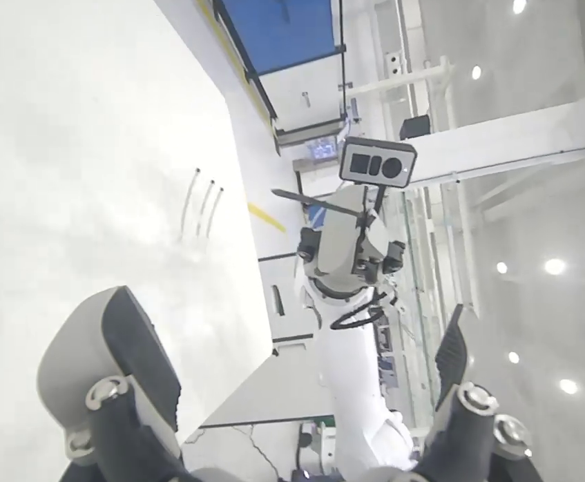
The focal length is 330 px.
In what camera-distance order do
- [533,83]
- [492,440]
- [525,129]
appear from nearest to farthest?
[492,440], [525,129], [533,83]

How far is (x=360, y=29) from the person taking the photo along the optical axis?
14.011ft

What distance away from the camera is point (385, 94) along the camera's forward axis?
4521 millimetres

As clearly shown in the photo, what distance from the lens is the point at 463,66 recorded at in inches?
163.32

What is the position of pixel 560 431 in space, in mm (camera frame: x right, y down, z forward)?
(2796, 1955, 3019)

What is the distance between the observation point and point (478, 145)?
279.4 centimetres

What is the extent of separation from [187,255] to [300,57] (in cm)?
282.9

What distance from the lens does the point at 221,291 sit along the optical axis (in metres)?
0.56

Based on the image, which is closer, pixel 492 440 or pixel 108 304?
pixel 492 440

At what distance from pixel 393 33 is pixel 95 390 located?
5100 millimetres

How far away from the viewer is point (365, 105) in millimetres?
4594

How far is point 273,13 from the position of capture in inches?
93.16

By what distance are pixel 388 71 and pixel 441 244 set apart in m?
2.44

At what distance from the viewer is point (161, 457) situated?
0.06 metres

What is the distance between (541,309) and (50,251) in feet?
13.73

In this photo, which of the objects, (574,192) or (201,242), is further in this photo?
(574,192)

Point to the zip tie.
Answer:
(302,199)

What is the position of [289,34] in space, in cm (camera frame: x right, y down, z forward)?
(-2.5, -151.7, 257.7)
